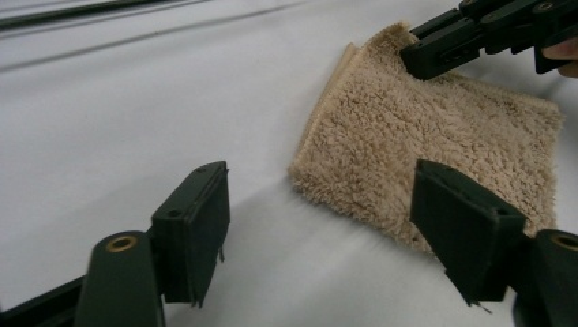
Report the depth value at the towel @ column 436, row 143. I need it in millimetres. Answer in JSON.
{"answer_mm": 158}
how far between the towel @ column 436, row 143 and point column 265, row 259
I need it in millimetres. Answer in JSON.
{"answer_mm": 109}
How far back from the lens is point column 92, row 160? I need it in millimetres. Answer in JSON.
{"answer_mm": 122}
